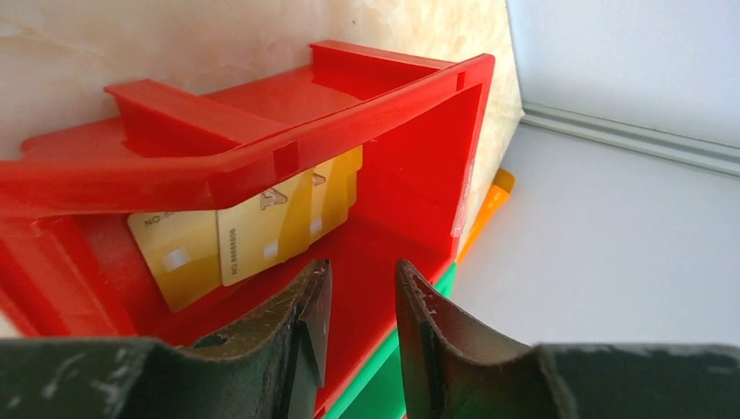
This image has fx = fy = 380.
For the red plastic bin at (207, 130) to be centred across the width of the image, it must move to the right.
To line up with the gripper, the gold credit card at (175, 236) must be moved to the right in this image.
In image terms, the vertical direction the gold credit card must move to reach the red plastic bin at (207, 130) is up.
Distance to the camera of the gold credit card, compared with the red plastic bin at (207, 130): farther.
